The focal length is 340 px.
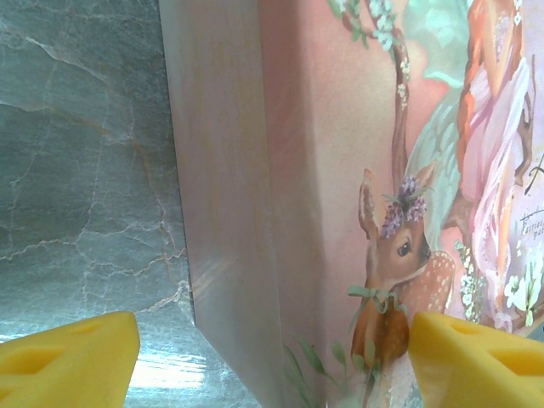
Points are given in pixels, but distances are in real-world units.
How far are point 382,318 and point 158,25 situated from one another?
0.125 metres

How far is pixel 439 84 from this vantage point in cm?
8.3

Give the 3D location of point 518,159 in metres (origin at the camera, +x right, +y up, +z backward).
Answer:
(0.088, 0.016, -0.116)

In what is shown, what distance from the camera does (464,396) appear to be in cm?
6.9

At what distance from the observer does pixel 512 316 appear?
136 millimetres

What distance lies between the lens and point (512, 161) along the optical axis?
0.114 metres

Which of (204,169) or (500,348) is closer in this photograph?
(500,348)

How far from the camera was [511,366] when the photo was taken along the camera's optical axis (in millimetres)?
71

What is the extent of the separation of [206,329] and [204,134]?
3.22 inches

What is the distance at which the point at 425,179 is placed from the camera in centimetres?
8.8

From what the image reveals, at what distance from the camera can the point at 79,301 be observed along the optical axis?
123 millimetres

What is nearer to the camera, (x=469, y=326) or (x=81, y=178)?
(x=469, y=326)

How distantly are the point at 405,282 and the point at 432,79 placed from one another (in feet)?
0.171

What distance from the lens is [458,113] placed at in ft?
0.293

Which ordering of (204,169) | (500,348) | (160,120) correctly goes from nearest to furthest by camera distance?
(500,348) → (204,169) → (160,120)

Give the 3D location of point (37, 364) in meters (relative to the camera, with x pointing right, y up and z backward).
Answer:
(-0.050, -0.035, -0.072)

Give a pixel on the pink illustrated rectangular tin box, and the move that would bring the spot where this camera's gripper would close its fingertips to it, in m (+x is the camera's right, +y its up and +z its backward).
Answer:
(323, 169), offset (0.009, 0.041, 0.029)
